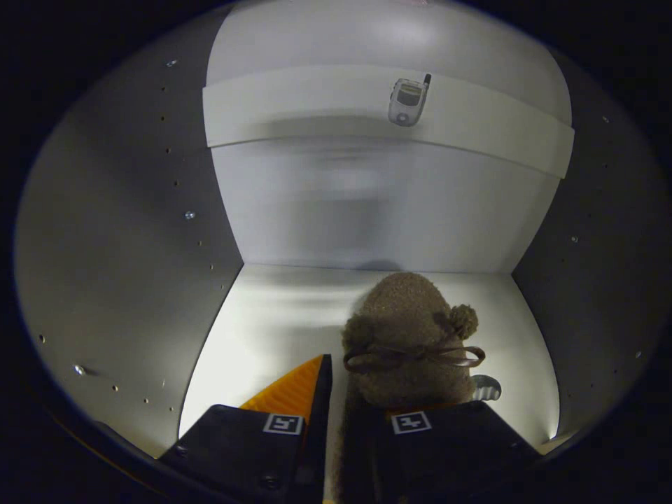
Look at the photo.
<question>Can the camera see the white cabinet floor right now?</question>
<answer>Yes</answer>
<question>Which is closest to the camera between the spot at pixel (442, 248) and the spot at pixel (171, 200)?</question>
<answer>The spot at pixel (171, 200)</answer>
